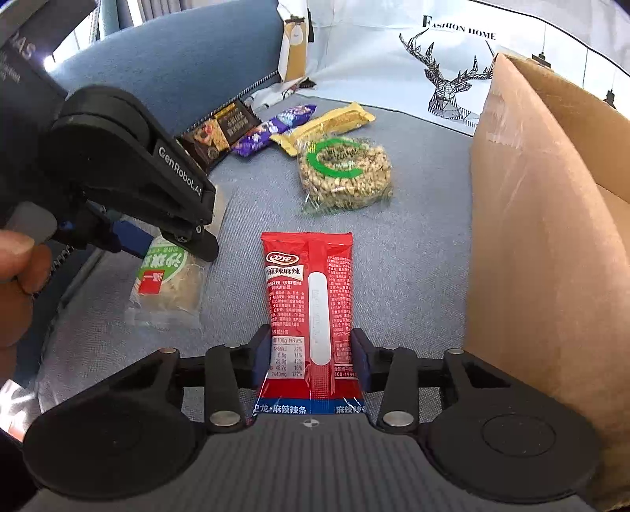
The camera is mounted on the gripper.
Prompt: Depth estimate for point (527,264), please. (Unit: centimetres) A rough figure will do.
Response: approximately 10 centimetres

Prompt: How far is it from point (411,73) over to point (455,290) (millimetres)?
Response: approximately 376 millimetres

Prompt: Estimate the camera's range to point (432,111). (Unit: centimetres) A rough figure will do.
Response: approximately 35 centimetres

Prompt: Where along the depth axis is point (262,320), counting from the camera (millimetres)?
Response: approximately 179 millimetres

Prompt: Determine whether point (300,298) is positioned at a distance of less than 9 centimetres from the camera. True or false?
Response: false

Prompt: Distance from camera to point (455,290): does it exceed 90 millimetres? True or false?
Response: true

